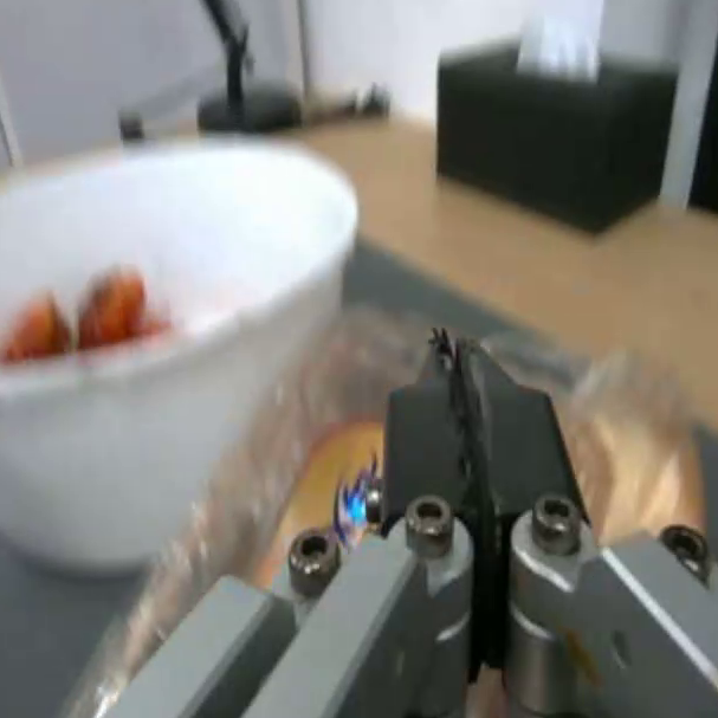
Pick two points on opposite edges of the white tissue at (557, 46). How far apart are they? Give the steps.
True size ≈ 7.8 cm
Edges: (521, 42), (596, 52)
Apparent size = √((596 − 521)² + (52 − 42)²) = 76 px
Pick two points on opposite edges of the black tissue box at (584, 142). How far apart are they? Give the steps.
True size ≈ 23.3 cm
Edges: (437, 121), (665, 154)
Apparent size = √((665 − 437)² + (154 − 121)²) = 230 px
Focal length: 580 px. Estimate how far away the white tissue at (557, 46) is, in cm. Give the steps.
Depth = focal length × true size / apparent size = 580 × 7.8 / 76 = 59.5 cm
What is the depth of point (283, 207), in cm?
36.4
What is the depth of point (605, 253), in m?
0.503
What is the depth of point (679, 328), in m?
0.412
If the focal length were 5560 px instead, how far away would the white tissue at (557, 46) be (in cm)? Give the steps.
Depth = focal length × true size / apparent size = 5560 × 7.8 / 76 = 570.6 cm
